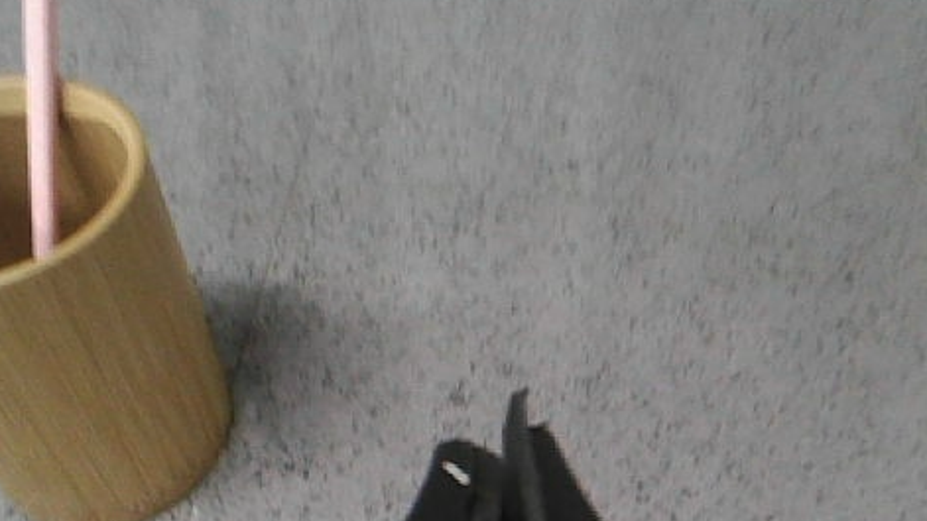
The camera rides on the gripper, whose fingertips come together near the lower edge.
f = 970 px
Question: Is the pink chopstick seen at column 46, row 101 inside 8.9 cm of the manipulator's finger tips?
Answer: No.

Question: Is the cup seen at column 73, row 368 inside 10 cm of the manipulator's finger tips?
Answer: No.

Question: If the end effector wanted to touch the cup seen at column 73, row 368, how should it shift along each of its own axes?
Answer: 11.1 cm left, then 4.9 cm down, then 13.1 cm forward.

